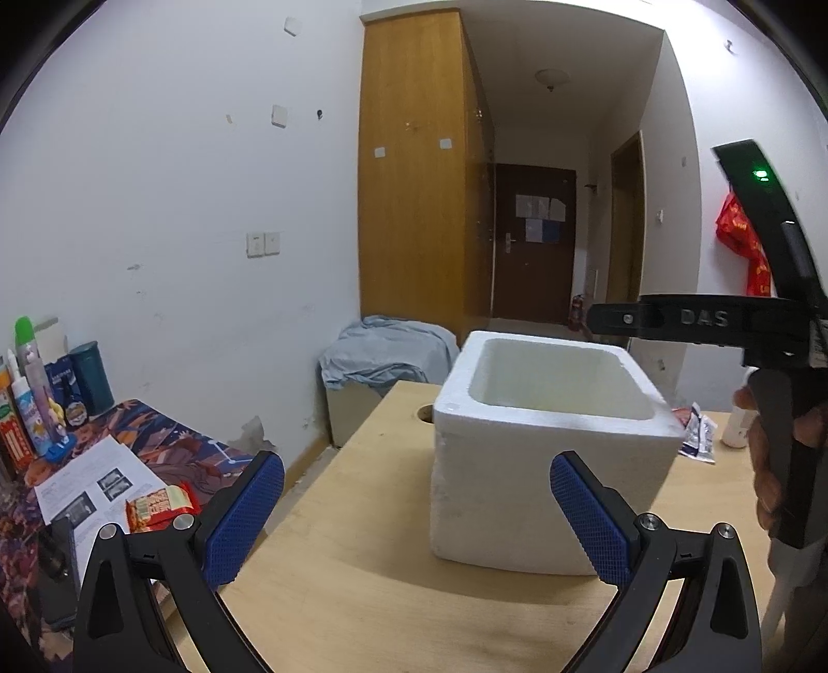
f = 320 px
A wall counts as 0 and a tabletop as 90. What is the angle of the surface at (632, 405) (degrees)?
5

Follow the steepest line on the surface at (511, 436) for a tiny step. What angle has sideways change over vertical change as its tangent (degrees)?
1

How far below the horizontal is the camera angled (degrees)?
18

